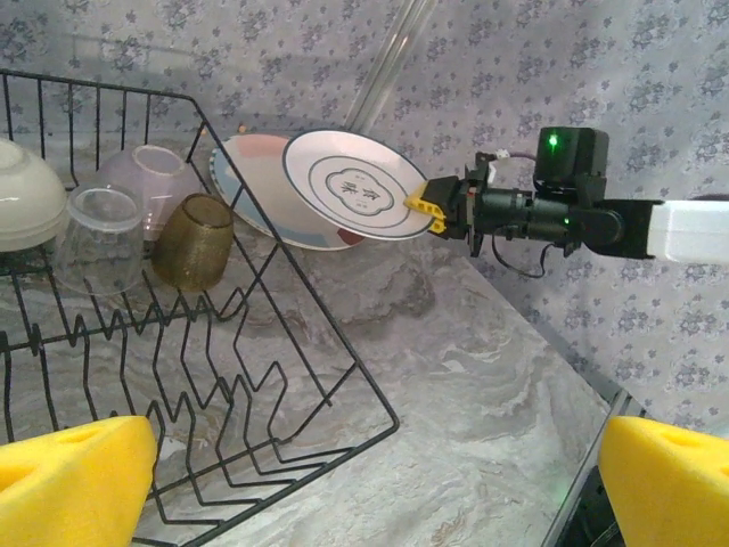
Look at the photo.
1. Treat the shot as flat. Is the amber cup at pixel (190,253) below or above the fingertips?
Above.
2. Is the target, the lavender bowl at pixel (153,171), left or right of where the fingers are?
Left.
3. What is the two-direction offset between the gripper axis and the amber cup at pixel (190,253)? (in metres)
Left by 0.175 metres, down by 0.092 metres.
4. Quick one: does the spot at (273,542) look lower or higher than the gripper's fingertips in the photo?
Lower.
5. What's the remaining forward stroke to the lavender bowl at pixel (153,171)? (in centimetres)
37.8 centimetres.
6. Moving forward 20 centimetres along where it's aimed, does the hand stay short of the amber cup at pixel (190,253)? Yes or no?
Yes.
